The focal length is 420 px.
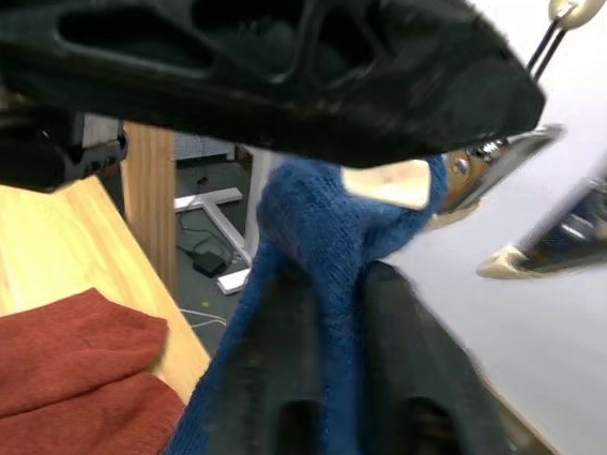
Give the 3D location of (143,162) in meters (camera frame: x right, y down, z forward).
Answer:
(-0.158, -0.064, 0.410)

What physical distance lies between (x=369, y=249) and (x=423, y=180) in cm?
2.0

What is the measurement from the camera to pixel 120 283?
13.59 inches

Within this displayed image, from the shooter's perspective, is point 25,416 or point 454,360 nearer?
point 454,360

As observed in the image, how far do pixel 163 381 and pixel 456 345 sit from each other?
0.25m

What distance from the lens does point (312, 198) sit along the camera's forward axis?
8.3 cm

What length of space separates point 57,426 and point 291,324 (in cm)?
23.9

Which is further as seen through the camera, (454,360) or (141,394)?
(141,394)

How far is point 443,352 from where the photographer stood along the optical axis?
65mm

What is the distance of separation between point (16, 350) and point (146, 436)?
4.32 inches

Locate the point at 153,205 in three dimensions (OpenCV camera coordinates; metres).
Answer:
(-0.159, -0.024, 0.439)

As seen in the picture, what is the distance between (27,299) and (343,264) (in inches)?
12.82

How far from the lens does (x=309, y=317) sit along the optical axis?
7.1 centimetres

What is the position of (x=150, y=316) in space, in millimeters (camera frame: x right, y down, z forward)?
(-115, 67, 313)

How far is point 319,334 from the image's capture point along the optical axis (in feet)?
0.23

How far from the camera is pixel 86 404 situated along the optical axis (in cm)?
25.1

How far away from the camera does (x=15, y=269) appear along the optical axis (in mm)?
337

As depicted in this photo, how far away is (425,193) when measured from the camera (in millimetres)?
92

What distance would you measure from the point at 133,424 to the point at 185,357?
59 millimetres

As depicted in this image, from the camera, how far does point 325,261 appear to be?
0.258 ft

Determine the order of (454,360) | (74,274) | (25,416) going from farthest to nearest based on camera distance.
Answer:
(74,274), (25,416), (454,360)

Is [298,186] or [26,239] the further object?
[26,239]

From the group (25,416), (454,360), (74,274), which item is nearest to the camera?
(454,360)
